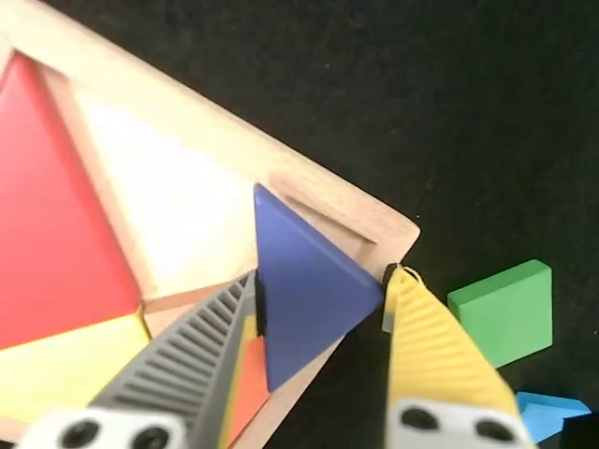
Along the camera's viewing axis, the point at (321, 305) is 12.1 cm out.
In camera coordinates, the point at (262, 81) has a depth of 11.2 cm.
The camera's distance to the point at (306, 149) comes out to 12.1 cm.
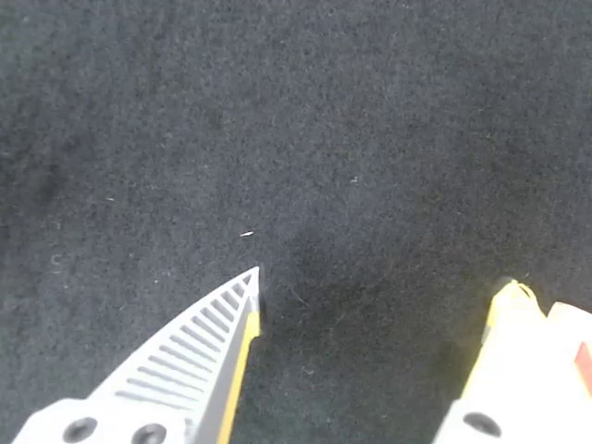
Along the camera's viewing axis, the point at (76, 159) is 14.3 cm out.
In camera coordinates, the point at (422, 283) has a depth of 15.5 cm.
The camera's distance to the point at (251, 389) comes out to 14.8 cm.
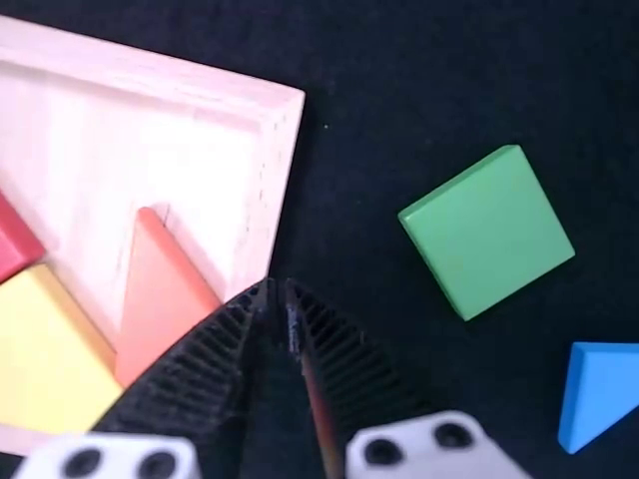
Along the camera's viewing axis, the point at (592, 271) is 13.3 cm out.
In camera coordinates, the point at (412, 220) has a depth of 11.9 cm.
The camera's distance to the point at (350, 237) comes out to 13.0 cm.
